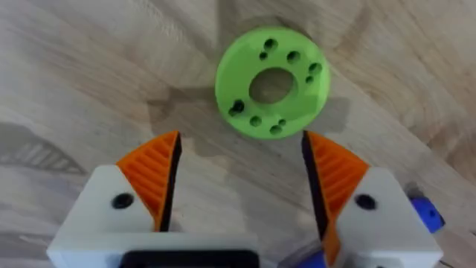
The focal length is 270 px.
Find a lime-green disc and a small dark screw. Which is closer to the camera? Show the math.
Lime-green disc: pixel (270, 48), depth ~ 19.4 cm
Small dark screw: pixel (123, 200), depth ~ 15.2 cm
Compare the depths: 15.2 < 19.4
Closer: small dark screw
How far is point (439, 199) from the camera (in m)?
0.315
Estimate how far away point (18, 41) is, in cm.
19.4
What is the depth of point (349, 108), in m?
0.242
